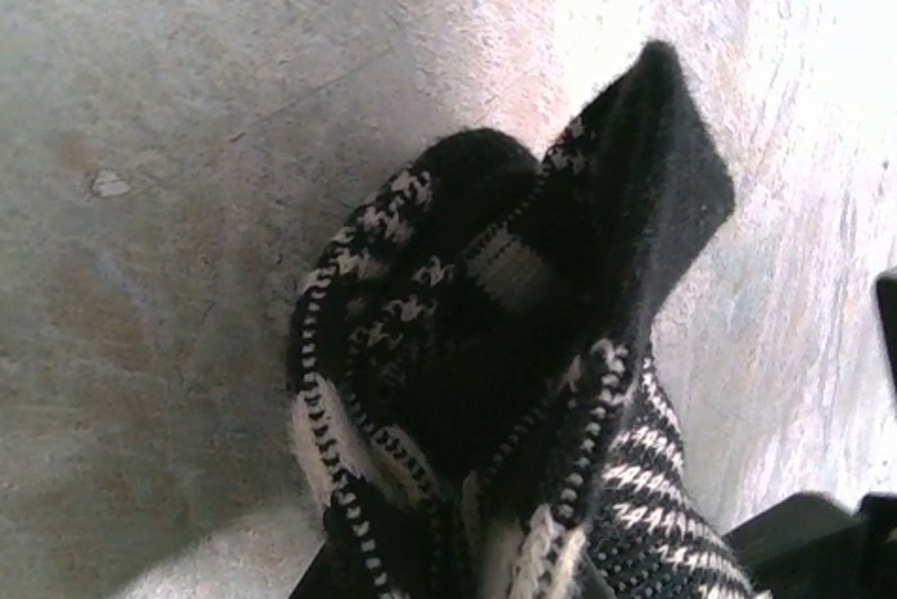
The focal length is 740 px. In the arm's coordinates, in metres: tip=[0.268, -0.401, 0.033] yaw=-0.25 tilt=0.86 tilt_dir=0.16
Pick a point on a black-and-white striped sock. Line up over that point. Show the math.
Black-and-white striped sock: pixel (497, 322)
Going straight down, the gripper lands at: (330, 467)
Error right in the picture ≈ 0.004 m
Error up in the picture ≈ 0.027 m
Picture right, in the arm's axes = (cos(yaw), sin(yaw)) = (cos(-0.25), sin(-0.25)) = (0.969, -0.247)
Picture up, in the arm's axes = (-sin(yaw), cos(yaw)) = (0.247, 0.969)
Move = error right × picture right + error up × picture up = 0.004 × (0.969, -0.247) + 0.027 × (0.247, 0.969) = (0.011, 0.025) m
New position = tip + move = (0.268, -0.401) + (0.011, 0.025) = (0.279, -0.376) m
Distance to move = √(0.011² + 0.025²) = 0.027 m
Already lined up (within 0.02 m)? 0.027 ≥ 0.02, so no
